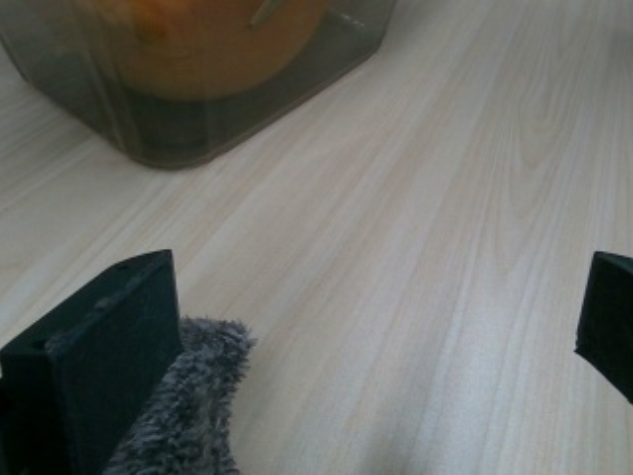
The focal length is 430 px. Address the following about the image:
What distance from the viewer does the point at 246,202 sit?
0.197 m

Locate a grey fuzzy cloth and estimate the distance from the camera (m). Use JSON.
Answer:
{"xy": [188, 394], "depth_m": 0.106}

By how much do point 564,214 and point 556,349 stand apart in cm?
8.1

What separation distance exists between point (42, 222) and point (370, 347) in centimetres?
14.1

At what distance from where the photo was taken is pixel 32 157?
201 mm

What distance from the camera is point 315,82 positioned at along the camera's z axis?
24.5 cm

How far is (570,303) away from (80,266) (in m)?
0.203

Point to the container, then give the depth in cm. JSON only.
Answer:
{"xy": [179, 127], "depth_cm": 18.7}

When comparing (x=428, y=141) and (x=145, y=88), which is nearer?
(x=145, y=88)

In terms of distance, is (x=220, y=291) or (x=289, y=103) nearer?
(x=220, y=291)

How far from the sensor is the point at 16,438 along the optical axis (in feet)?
0.194

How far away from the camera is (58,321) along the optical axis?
0.067m

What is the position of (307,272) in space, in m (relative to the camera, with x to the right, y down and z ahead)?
(-0.003, 0.014, 0.178)

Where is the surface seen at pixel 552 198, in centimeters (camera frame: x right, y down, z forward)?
(12.6, -2.0, 22.1)

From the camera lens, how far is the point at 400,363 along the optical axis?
157mm

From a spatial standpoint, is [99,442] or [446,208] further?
[446,208]

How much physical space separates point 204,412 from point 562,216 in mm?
194

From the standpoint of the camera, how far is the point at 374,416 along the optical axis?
0.145 meters

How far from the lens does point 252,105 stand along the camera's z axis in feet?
0.690
